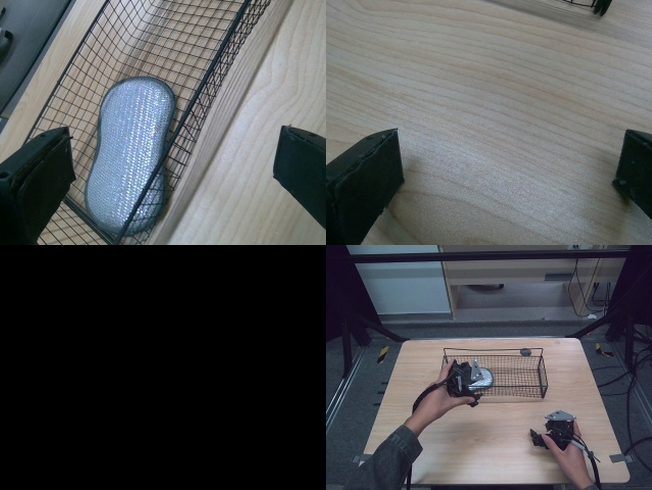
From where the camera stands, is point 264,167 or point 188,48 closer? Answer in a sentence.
It looks like point 264,167 is nearer.
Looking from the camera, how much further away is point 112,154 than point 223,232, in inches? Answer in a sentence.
It's 1.6 in deeper.
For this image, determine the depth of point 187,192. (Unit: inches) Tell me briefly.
Estimated at 9.0 in.
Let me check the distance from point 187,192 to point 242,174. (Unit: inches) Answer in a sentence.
I get 2.3 in.
